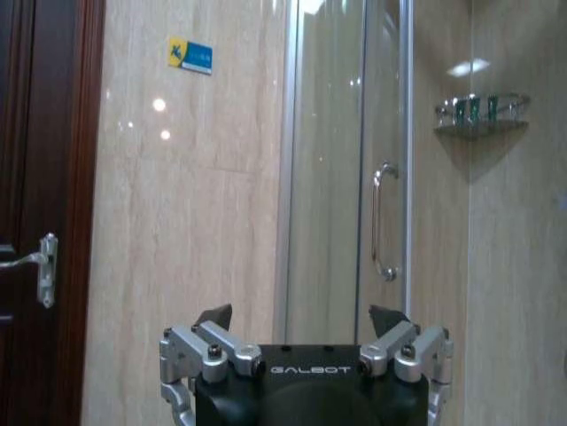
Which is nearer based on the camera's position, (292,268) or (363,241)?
(363,241)

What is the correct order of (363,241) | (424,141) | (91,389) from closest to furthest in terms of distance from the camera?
(363,241) < (91,389) < (424,141)

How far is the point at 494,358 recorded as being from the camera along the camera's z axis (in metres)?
1.08

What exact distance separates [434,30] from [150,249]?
48.10 inches

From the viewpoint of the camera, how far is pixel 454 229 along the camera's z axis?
1188 mm

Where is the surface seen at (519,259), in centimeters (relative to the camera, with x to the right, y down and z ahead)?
(83.2, 11.8, 103.3)

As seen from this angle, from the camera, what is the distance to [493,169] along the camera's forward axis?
45.02 inches

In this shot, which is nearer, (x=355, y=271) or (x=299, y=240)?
(x=355, y=271)

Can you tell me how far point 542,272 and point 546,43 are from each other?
1.945 ft

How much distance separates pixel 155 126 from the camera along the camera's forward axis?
791 millimetres

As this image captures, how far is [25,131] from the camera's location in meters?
0.76

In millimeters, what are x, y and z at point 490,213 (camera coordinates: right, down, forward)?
(803, -7, 1141)

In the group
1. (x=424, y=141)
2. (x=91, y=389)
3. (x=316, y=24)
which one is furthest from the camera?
(x=424, y=141)

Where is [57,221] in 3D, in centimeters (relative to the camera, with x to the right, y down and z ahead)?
(-62.4, 1.2, 77.9)

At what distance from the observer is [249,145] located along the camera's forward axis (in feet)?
2.90

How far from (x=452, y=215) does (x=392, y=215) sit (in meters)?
0.83

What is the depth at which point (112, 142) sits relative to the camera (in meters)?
0.75

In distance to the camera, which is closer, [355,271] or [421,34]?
[355,271]

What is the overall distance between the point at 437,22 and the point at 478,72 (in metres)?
0.24

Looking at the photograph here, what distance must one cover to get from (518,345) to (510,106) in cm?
64.3

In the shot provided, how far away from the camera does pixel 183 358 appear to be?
147mm

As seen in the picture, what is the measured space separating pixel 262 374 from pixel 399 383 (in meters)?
0.06

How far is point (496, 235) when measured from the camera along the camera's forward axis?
3.652ft
